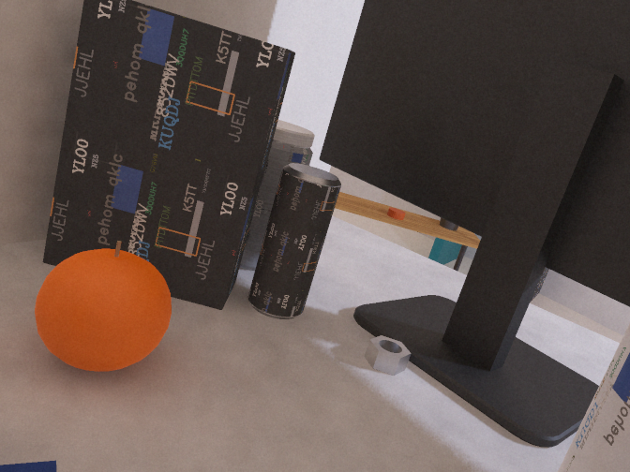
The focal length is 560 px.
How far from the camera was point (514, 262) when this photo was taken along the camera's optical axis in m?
0.478

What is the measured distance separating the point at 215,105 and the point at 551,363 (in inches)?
16.10

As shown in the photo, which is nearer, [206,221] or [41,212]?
[206,221]

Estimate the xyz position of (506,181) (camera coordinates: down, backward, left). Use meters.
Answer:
(-0.048, -0.483, -0.169)

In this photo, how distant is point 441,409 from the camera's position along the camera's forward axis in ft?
1.413

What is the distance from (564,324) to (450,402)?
34.8cm

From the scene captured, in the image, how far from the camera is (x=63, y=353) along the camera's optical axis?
0.335 m

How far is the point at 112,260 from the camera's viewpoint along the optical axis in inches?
13.69

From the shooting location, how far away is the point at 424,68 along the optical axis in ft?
1.889

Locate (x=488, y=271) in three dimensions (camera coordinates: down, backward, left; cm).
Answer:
(3.2, -49.5, -15.7)

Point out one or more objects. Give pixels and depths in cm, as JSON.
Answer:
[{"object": "can", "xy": [293, 241], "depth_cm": 47.7}, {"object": "monitor", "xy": [566, 172], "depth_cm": 44.5}, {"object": "nut", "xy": [385, 358], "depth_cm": 45.9}, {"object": "box", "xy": [165, 144], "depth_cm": 44.9}]

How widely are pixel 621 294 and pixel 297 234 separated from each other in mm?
270

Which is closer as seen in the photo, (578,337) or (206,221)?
(206,221)

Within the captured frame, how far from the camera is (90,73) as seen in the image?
436 mm

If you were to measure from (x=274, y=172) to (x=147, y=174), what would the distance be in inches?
5.43

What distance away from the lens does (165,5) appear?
0.534m

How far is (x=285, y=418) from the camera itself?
1.208 feet
